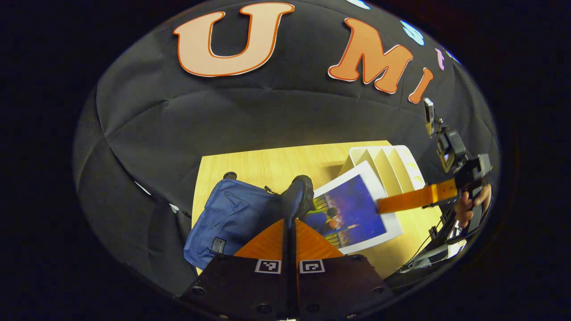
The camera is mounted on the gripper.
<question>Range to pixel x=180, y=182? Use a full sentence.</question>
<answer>The camera sees pixel x=180, y=182 at a depth of 21.6 inches.</answer>
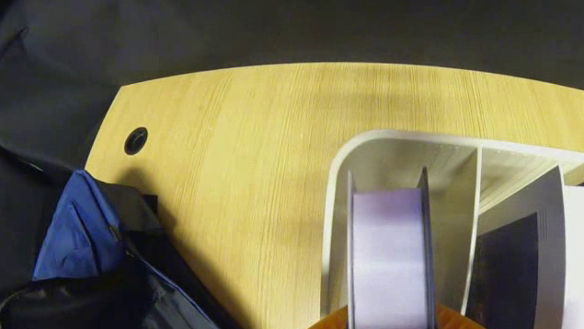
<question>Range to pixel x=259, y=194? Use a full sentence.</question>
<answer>The camera sees pixel x=259, y=194 at a depth of 14.8 inches.</answer>
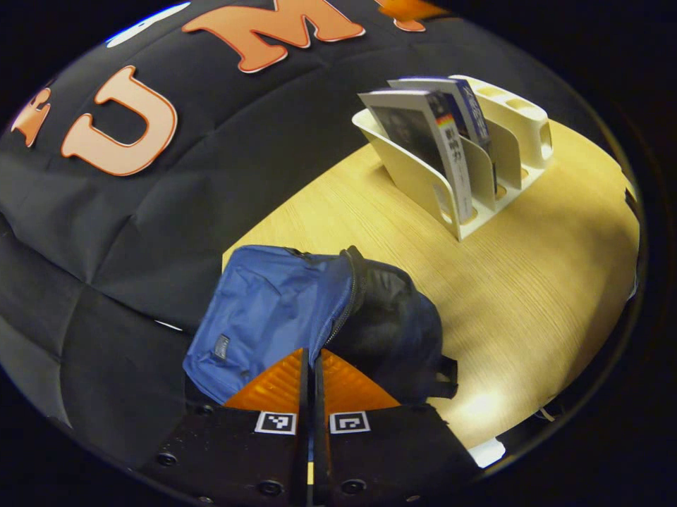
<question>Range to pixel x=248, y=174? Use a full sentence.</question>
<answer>The camera sees pixel x=248, y=174 at a depth of 21.5 inches.</answer>
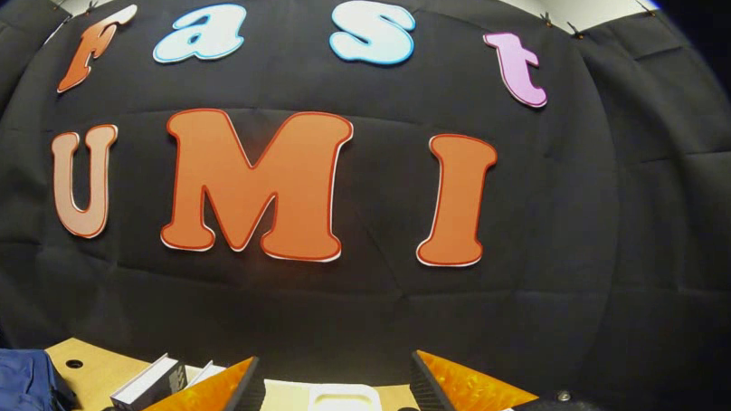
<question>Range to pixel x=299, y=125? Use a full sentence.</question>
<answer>The camera sees pixel x=299, y=125 at a depth of 19.0 inches.</answer>
